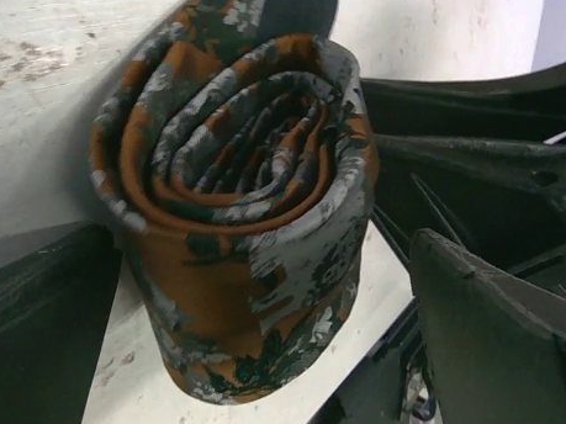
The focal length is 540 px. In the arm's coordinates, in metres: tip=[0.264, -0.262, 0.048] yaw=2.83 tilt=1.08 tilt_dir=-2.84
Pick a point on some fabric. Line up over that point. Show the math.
Fabric: at (234, 157)
Going straight down, the gripper lands at: (258, 237)
Offset right in the picture ≈ 0.004 m
Offset up in the picture ≈ 0.020 m
Picture right, in the arm's axes = (cos(yaw), sin(yaw)) = (cos(2.83), sin(2.83)) = (-0.952, 0.307)
Picture up, in the arm's axes = (-sin(yaw), cos(yaw)) = (-0.307, -0.952)
Move = offset right * picture right + offset up * picture up = 0.004 * (-0.952, 0.307) + 0.020 * (-0.307, -0.952) = (-0.010, -0.018) m
Goal = tip + move = (0.264, -0.262) + (-0.010, -0.018) = (0.254, -0.280) m
Length of the move = sqrt((-0.010)^2 + (-0.018)^2) = 0.021 m
Lined up before the move (within 0.02 m)? 0.021 >= 0.02, so no
